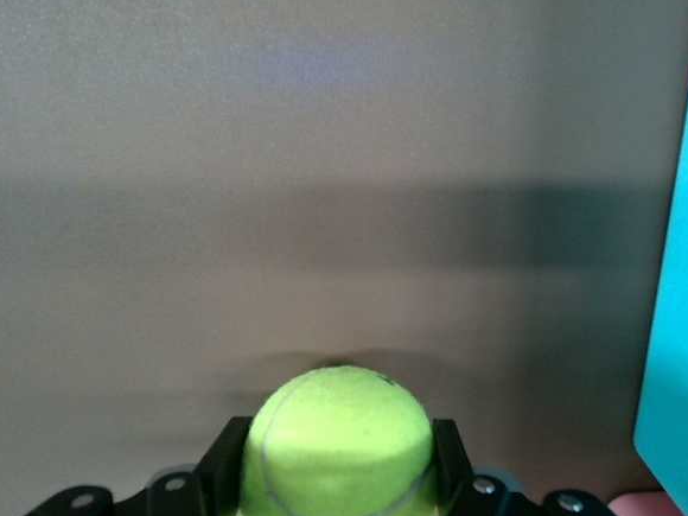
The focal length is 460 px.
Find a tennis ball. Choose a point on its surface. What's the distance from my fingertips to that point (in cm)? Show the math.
Where the fingertips would meet: pixel (345, 441), depth ~ 16.4 cm
Tennis ball: pixel (339, 475), depth ~ 12.4 cm
Ahead = object depth - fingertip depth = 12.4 - 16.4 = -4.0 cm
Right of the fingertips ~ 0.1 cm
Down from the fingertips ~ -0.5 cm
Total distance = sqrt(ahead**2 + right**2 + down**2) = sqrt((-4.0)**2 + 0.1**2 + (-0.5)**2) = 4.0 cm
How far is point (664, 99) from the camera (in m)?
0.151
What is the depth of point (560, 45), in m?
0.143
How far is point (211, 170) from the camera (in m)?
0.144
